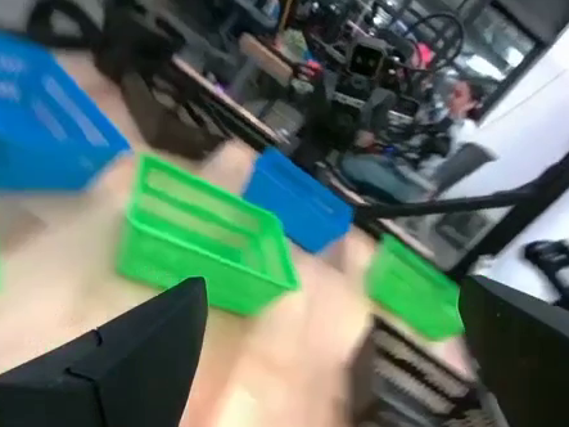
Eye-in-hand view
farther item, the surface at (x=437, y=410) vs the surface at (x=488, y=311) ... The surface at (x=437, y=410).
closer to viewer the surface at (x=355, y=228) vs the surface at (x=207, y=116) ... The surface at (x=207, y=116).
depth of the surface at (x=353, y=252) ... 26.4 in.
distance the surface at (x=488, y=311) to the surface at (x=353, y=252) ... 23.0 in.
